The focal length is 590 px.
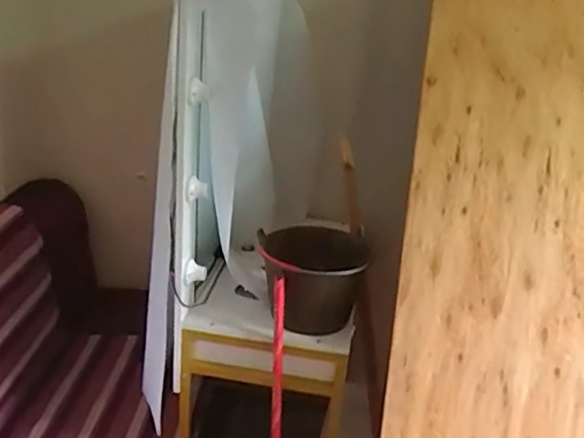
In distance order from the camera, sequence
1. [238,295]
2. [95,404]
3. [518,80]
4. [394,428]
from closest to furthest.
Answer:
1. [394,428]
2. [518,80]
3. [238,295]
4. [95,404]

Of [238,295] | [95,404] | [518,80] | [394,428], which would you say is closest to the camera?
[394,428]

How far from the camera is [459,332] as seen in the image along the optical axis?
1265 mm

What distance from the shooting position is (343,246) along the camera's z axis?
151.5 centimetres

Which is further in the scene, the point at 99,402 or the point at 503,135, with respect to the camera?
the point at 99,402

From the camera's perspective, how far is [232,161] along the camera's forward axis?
1.30 meters

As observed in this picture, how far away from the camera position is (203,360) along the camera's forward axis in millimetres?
1443

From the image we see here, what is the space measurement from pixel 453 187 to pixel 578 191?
0.27 meters

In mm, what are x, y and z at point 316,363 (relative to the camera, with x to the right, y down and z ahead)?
(58, 338, 1391)

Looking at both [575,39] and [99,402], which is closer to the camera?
[575,39]

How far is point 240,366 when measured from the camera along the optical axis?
4.738 feet

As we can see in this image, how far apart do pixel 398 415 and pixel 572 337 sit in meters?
0.40

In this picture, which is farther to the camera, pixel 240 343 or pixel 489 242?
pixel 240 343

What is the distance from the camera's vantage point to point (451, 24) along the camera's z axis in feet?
4.49

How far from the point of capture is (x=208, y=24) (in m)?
1.24

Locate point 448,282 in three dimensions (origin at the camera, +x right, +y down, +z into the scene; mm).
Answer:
(336, 137, 1278)

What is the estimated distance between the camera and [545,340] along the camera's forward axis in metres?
1.26

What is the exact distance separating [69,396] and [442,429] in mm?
1226

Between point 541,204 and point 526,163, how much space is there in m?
0.10

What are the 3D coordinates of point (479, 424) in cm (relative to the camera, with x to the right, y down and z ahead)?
(38.9, 42.6, 123.6)

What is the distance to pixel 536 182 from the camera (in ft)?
4.33

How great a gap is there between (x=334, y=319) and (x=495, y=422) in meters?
0.41

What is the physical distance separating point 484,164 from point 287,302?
1.758 ft
